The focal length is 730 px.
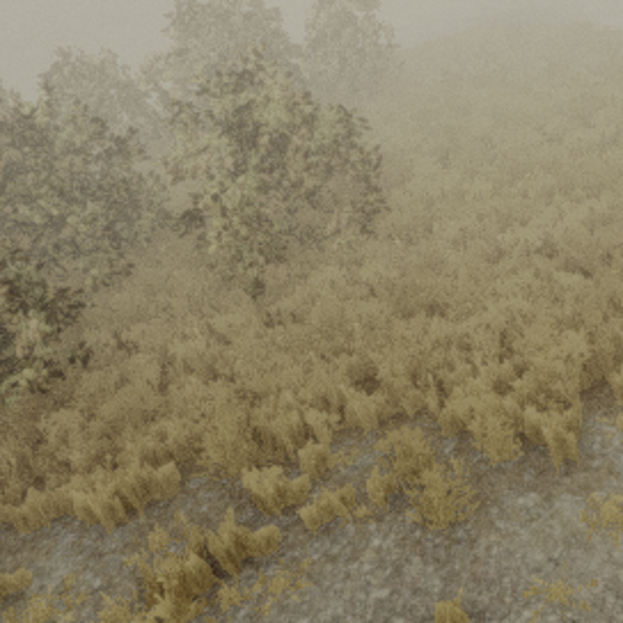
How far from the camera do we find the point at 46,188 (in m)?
11.1

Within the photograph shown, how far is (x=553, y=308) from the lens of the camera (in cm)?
795

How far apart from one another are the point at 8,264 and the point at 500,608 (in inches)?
287

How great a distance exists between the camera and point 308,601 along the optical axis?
5.86m

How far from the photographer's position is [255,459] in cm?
758

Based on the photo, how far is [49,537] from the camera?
7670 millimetres

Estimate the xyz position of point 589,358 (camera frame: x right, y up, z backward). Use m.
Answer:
(2.69, -0.46, -6.79)

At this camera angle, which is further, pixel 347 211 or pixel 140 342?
pixel 347 211

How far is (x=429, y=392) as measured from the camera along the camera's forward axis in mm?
7573

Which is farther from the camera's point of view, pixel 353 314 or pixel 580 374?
pixel 353 314

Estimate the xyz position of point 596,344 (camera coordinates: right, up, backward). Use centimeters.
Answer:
(271, -33, -666)

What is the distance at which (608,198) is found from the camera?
9261 mm

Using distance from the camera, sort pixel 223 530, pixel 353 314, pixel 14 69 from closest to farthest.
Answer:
pixel 223 530 < pixel 353 314 < pixel 14 69

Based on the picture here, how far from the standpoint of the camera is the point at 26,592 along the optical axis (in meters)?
7.12

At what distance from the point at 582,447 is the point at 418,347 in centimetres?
213

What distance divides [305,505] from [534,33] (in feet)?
58.4

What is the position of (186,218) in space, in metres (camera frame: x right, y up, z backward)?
(-1.68, 1.37, -11.01)

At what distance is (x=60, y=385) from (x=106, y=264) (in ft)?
12.3

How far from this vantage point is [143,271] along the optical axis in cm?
1160

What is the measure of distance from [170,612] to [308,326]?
3687mm

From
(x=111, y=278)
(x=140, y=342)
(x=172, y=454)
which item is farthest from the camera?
(x=111, y=278)

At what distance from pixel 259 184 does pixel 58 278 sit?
13.7ft

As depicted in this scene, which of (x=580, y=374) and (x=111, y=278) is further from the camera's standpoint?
(x=111, y=278)
